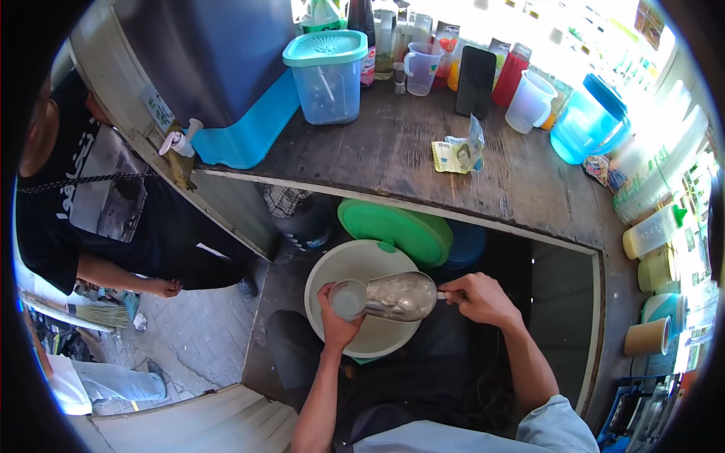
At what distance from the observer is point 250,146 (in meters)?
0.35

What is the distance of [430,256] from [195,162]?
639 mm

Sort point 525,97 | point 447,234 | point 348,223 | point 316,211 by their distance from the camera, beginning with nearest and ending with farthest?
1. point 525,97
2. point 447,234
3. point 348,223
4. point 316,211

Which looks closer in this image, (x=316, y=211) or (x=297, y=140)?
(x=297, y=140)

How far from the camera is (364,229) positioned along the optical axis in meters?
0.71

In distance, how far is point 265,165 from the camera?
1.239ft

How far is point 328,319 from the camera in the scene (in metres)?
0.44

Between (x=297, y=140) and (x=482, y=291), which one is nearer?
(x=482, y=291)

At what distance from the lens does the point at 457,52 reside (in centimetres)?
39.2

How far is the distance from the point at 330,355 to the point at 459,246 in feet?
1.95

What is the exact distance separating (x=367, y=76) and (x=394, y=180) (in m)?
0.26

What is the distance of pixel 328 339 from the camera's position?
437mm

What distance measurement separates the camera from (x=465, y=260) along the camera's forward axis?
2.466 ft

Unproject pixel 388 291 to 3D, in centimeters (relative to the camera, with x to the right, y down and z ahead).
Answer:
(3.4, 12.1, 44.2)

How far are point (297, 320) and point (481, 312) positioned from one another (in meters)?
0.47

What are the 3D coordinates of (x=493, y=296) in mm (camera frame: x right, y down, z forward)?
(183, 100, 302)

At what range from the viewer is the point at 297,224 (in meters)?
0.88

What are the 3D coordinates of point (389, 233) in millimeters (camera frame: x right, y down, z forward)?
(53, 12, 652)

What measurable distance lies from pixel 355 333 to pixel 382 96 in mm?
515

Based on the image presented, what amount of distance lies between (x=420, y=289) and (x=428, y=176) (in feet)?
0.69

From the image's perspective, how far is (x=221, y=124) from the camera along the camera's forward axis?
0.924 ft

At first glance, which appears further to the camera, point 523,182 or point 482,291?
point 523,182

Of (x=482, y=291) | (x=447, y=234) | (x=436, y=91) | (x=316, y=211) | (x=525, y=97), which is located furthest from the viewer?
(x=316, y=211)
